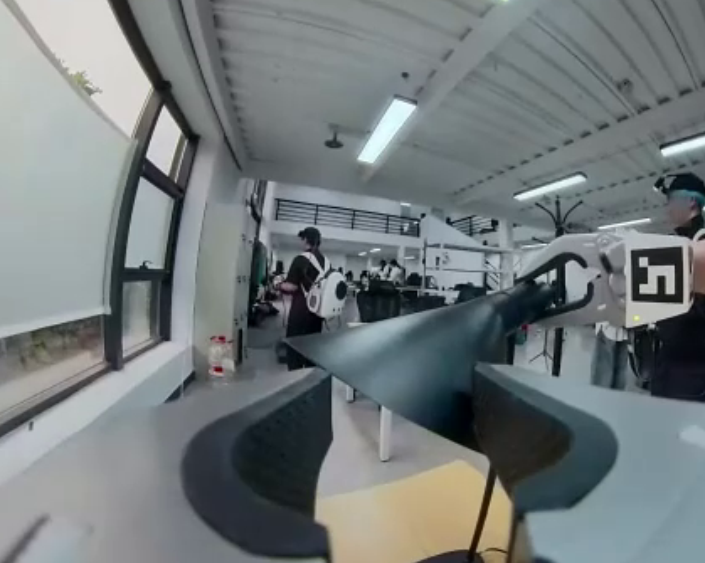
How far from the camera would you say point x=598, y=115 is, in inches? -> 57.4 inches.
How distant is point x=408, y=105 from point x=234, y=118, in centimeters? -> 206.3 centimeters.
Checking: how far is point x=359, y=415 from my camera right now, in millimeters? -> 2129 millimeters.
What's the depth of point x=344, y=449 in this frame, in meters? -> 1.674 meters.
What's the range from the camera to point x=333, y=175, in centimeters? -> 396.5 centimeters.
